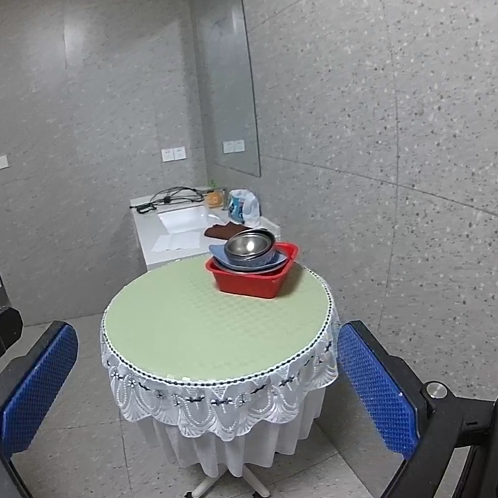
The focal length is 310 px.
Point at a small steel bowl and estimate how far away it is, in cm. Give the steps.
Pixel: (253, 245)
Opposite edges: (224, 246), (274, 246)
Size in the image = 274 - 224 = 50 px
Real size ≈ 12.7 cm
Depth = focal length · real size / size in the image = 310 · 12.7 / 50 = 78.7 cm
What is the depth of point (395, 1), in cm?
43.7
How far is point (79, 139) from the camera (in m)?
1.85
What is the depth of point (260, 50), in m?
1.07
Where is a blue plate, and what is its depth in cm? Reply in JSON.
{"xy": [216, 250], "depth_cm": 80.3}
